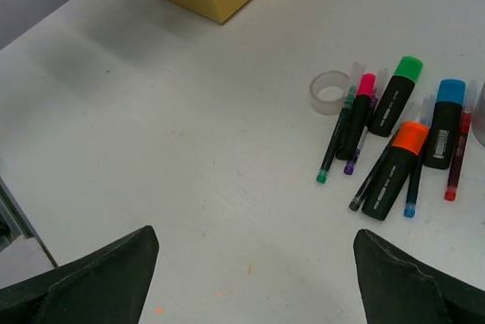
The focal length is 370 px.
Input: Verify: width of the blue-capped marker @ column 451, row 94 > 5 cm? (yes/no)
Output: No
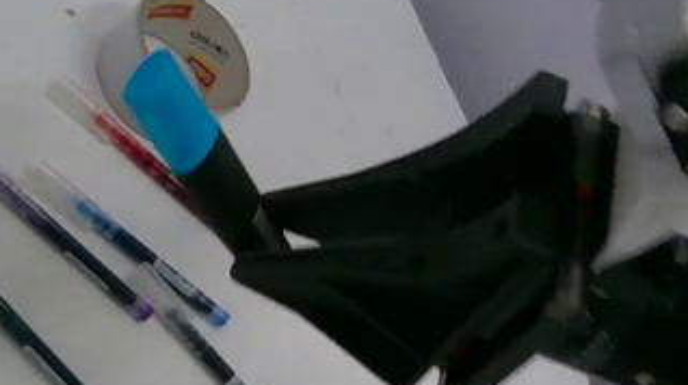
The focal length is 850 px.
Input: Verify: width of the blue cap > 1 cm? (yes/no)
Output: Yes
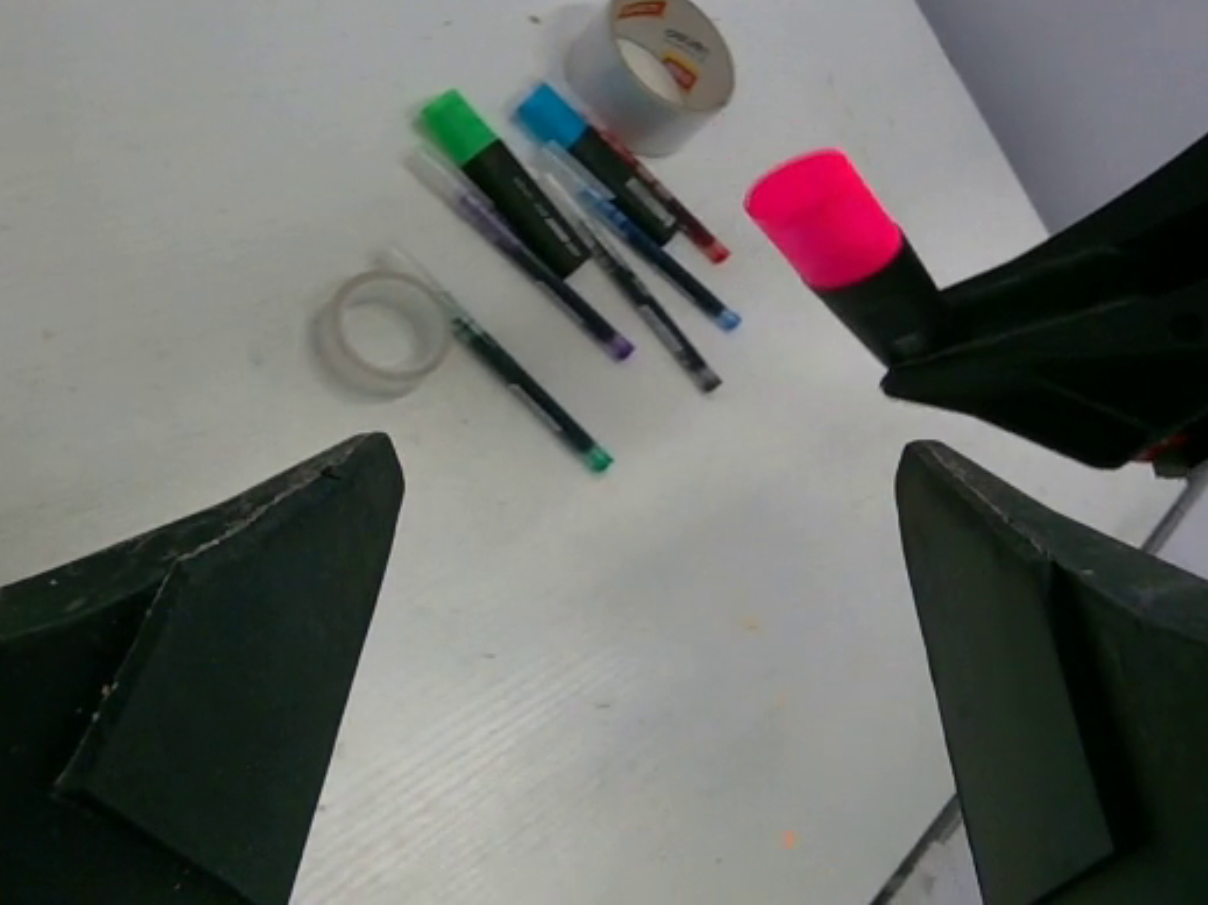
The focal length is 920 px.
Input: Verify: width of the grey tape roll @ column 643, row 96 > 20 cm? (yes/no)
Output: No
